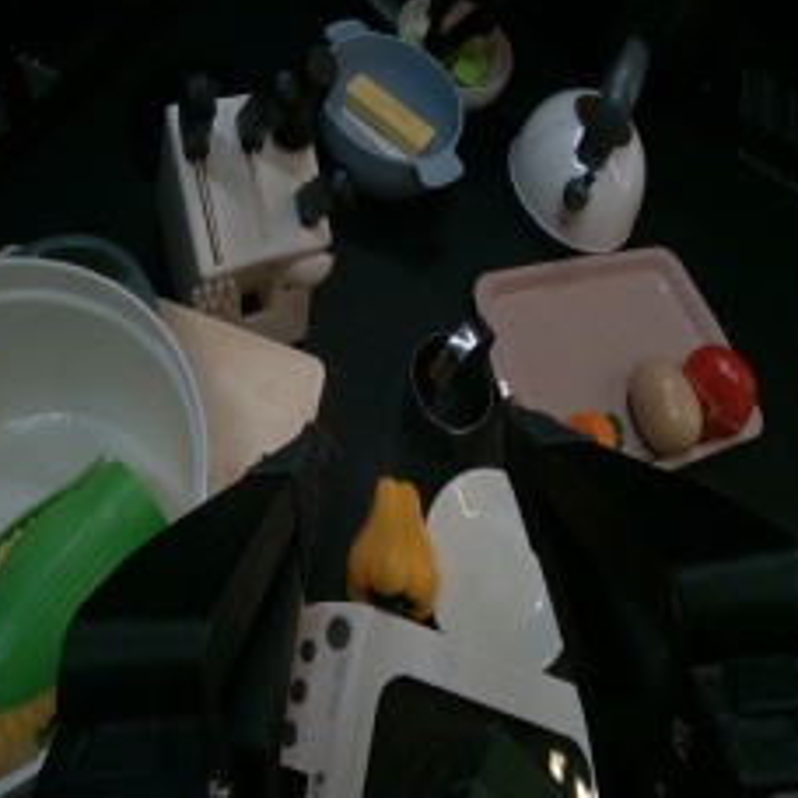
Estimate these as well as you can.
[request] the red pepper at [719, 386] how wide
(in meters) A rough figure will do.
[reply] approximately 0.04 m
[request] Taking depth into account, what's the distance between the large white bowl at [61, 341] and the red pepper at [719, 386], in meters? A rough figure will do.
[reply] approximately 0.39 m
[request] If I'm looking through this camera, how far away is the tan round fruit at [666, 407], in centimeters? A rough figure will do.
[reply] approximately 37 cm
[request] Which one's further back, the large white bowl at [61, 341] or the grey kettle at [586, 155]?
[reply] the grey kettle
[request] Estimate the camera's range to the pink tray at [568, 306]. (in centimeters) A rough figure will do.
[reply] approximately 44 cm
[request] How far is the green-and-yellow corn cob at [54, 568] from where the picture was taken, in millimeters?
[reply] approximately 154 mm
